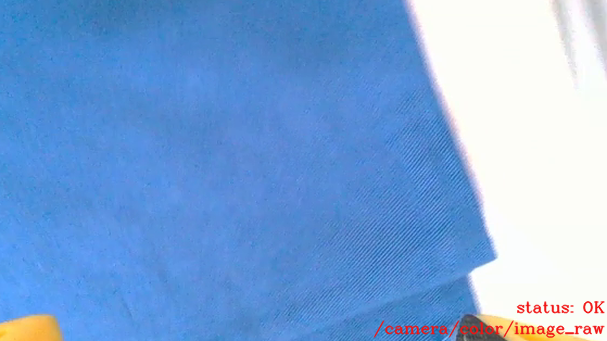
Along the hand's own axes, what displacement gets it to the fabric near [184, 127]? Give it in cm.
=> 3.2 to the left, then 1.1 up, then 10.4 forward
